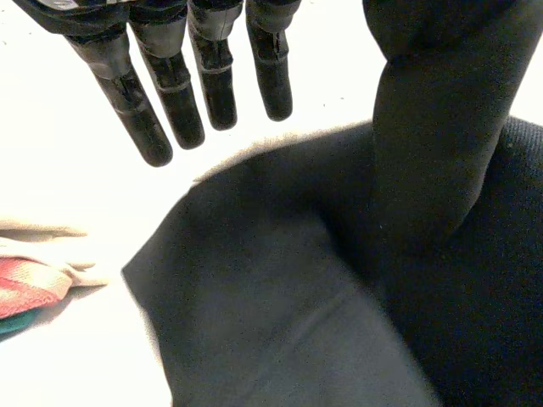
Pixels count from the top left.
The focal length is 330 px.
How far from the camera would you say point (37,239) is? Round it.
26 centimetres from the camera.
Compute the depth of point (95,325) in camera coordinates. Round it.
Depth: 25 centimetres.
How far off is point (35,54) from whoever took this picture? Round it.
That's 47 centimetres.
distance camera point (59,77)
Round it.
The camera is 49 centimetres from point (59,77).
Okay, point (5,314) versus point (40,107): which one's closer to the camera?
It looks like point (5,314) is nearer.
